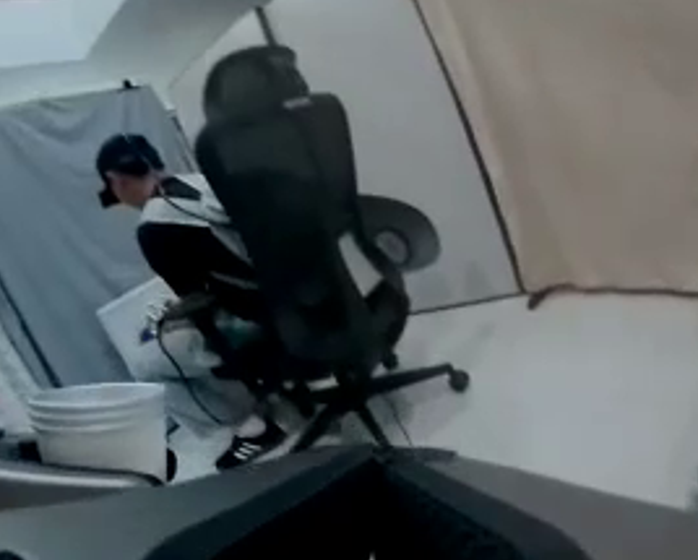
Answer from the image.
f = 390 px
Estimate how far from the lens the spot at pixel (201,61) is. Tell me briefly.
Maybe 200 centimetres.
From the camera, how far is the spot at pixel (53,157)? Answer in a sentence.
I'd estimate 161 centimetres.
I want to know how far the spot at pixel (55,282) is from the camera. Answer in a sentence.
The camera is 155 centimetres from the spot at pixel (55,282).
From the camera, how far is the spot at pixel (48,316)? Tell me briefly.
Depth: 149 centimetres.
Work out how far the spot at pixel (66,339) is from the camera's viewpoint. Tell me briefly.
Approximately 154 centimetres.
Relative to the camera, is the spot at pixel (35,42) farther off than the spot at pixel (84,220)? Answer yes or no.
Yes
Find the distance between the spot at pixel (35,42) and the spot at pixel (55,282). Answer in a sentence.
It comes to 197 centimetres.
